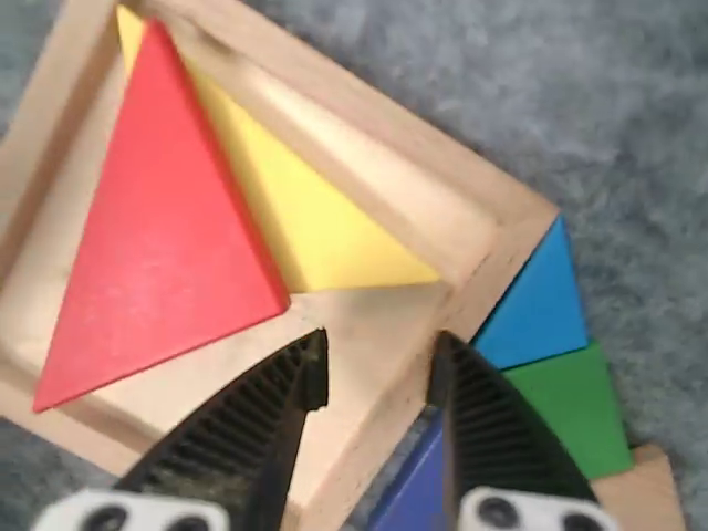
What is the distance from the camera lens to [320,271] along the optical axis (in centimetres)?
12.7

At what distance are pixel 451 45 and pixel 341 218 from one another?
0.05 meters

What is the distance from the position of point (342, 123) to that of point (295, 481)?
99 mm

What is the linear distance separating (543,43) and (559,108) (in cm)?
1.6

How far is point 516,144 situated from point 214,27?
76 millimetres

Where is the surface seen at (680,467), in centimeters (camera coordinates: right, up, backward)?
(9.4, -5.8, -14.1)

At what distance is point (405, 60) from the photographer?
0.399 feet

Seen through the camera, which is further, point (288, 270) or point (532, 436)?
point (288, 270)

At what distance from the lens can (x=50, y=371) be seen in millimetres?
130

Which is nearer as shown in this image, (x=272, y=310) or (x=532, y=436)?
(x=532, y=436)

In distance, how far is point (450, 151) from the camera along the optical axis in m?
0.12

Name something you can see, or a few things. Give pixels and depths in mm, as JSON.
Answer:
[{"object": "yellow triangle", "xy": [310, 232], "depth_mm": 125}, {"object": "red triangle", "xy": [154, 243], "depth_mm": 124}]

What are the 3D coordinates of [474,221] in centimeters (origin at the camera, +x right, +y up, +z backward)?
(3.0, 0.9, -12.1)

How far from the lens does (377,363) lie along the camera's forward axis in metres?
0.13

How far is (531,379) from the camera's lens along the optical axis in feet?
0.42

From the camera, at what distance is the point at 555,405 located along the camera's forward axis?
12.9cm

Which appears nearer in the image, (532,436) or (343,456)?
(532,436)

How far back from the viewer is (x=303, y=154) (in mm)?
122
